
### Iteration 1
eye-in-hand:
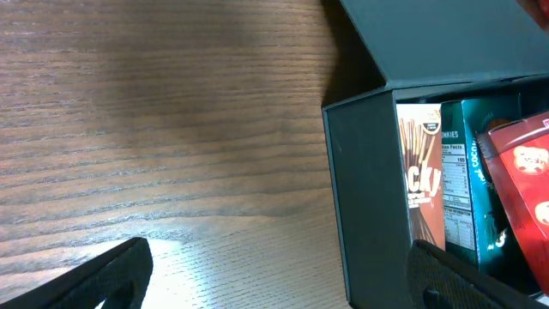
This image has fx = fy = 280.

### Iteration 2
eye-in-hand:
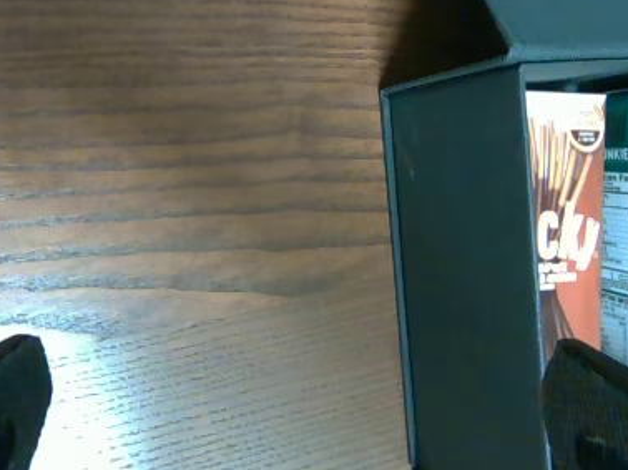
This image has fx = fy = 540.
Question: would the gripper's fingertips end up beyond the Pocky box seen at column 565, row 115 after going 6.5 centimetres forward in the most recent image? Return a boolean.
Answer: False

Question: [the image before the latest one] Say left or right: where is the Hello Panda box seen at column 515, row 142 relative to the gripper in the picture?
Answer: Right.

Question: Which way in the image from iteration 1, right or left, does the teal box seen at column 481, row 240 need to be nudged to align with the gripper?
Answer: Left.

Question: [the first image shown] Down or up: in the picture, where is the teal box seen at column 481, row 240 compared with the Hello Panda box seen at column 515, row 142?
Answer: Down.

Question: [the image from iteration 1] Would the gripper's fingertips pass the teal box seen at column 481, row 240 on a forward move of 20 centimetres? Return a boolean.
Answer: True

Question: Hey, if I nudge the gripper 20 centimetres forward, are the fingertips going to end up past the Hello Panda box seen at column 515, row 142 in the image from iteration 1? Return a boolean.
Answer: True

